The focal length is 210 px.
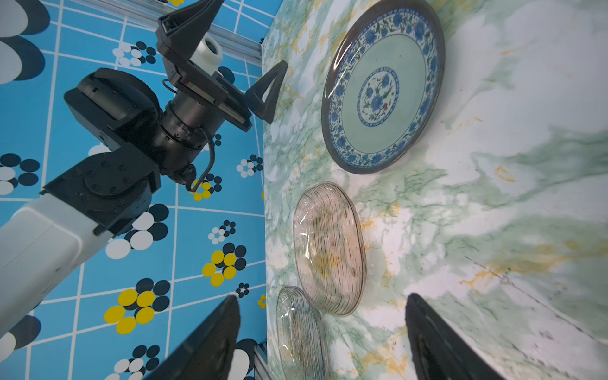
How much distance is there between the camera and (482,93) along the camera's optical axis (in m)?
0.144

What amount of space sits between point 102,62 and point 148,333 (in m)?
0.514

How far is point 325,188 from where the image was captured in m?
0.283

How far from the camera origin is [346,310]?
0.245 metres

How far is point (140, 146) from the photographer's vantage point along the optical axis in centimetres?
26.2

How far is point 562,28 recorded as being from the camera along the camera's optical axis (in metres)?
0.114

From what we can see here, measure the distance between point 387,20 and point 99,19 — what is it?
1.919 ft

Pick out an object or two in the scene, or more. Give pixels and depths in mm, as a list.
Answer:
- blue-patterned plate (383, 85): 212 mm

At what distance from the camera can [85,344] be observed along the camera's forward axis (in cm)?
37.3

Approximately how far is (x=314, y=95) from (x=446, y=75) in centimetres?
19.6

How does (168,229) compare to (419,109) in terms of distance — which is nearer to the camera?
(419,109)

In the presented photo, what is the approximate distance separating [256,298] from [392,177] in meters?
0.498

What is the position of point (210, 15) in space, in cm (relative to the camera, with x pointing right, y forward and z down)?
(-10.9, 20.6, -15.5)

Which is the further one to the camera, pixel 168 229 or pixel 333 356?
pixel 168 229

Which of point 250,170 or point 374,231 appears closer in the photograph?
point 374,231

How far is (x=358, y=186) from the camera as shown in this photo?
240 millimetres

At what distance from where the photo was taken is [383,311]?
20.8 cm

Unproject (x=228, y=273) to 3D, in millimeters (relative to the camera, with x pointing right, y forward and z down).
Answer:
(-225, 512, 202)
